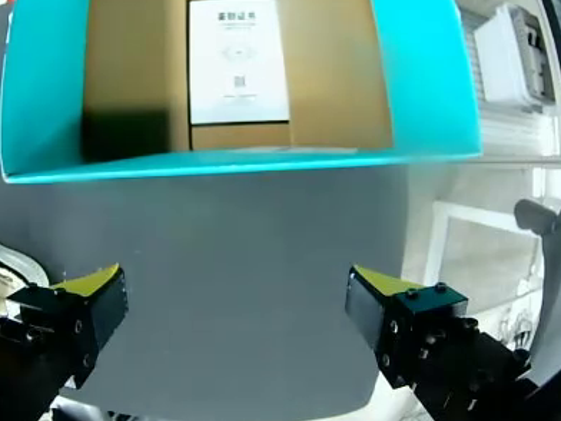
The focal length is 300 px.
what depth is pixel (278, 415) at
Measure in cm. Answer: Somewhere near 41.2cm.
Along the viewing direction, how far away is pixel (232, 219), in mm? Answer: 350mm or so.
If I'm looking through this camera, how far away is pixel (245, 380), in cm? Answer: Roughly 39.0cm from the viewpoint.
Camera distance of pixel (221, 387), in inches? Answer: Approximately 15.2in.
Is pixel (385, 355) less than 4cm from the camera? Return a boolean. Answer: false
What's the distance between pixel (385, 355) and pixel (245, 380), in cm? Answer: Around 37.2cm.
